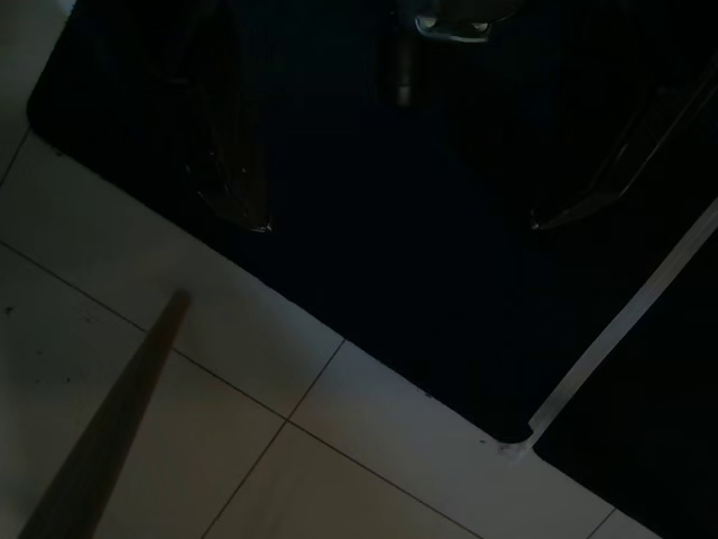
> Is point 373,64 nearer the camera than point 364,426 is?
Yes
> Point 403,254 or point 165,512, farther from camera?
Point 165,512
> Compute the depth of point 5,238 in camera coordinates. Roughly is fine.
~70 centimetres
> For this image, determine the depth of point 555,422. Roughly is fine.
~76 centimetres
